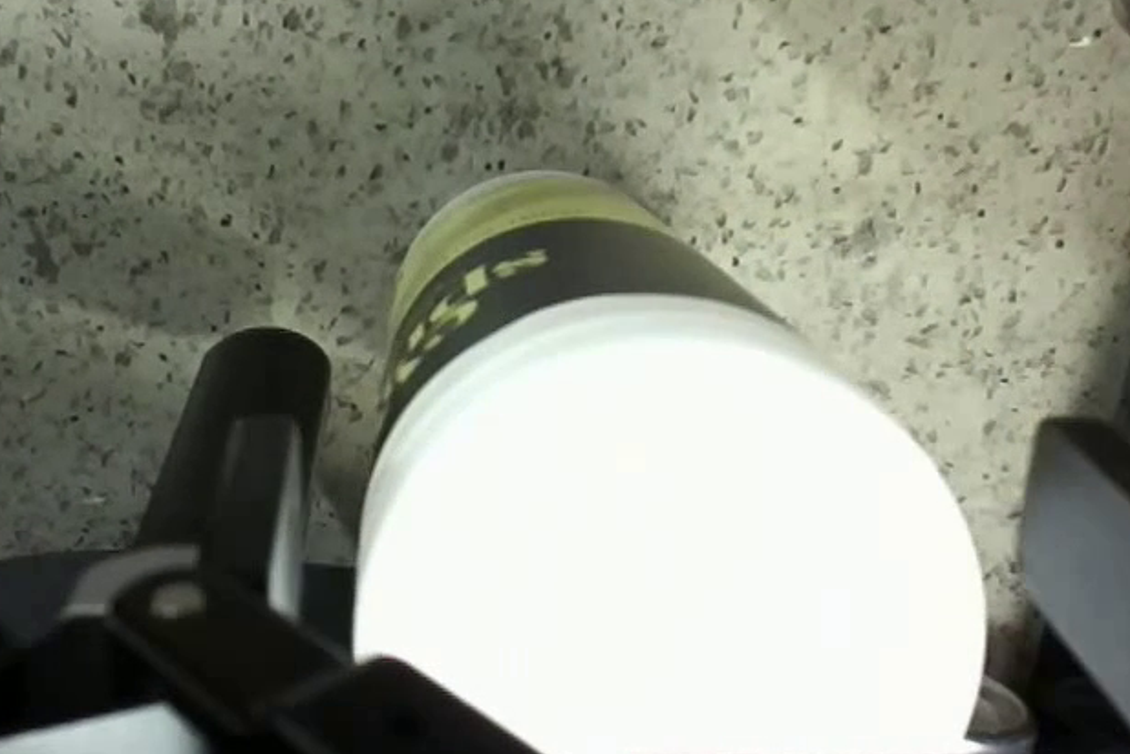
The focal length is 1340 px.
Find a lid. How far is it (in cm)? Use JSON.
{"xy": [688, 544], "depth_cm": 17.8}
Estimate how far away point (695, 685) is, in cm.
17.9
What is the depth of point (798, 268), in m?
0.378
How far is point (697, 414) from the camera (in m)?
0.179
